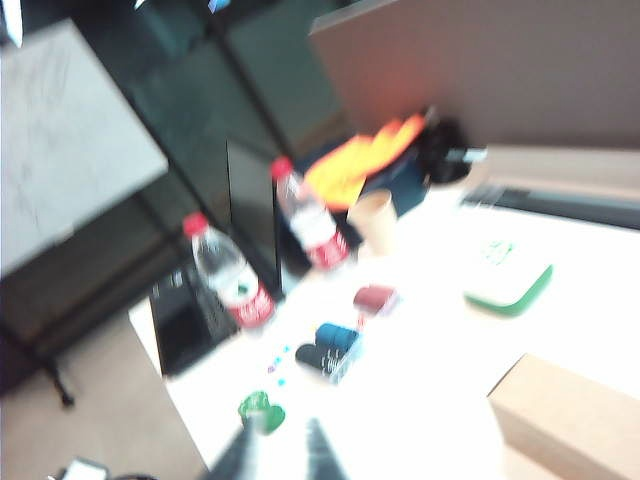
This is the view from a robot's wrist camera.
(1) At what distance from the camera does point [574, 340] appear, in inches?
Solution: 18.9 in.
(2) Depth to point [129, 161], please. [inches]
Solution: 92.1 in.
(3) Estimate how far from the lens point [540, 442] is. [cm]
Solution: 36.9 cm.
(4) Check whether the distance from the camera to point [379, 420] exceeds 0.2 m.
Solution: Yep.
